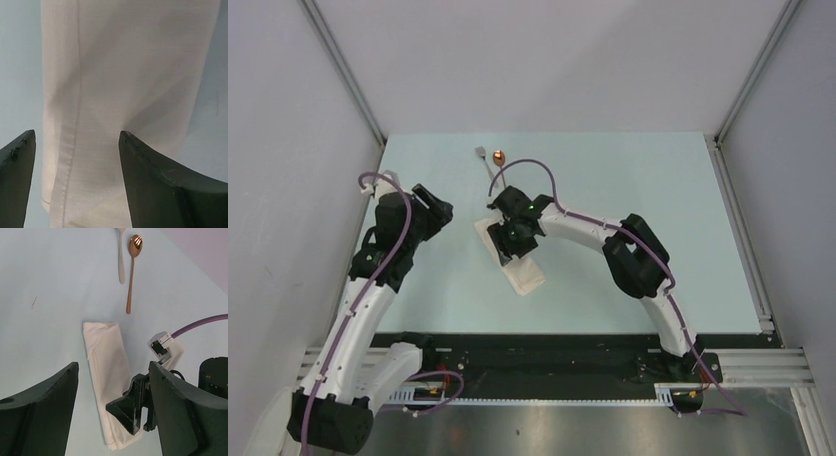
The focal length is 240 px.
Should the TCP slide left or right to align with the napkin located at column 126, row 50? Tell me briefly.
For the napkin located at column 126, row 50, it's right.
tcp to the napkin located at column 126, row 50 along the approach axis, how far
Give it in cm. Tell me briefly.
Roughly 3.5 cm.
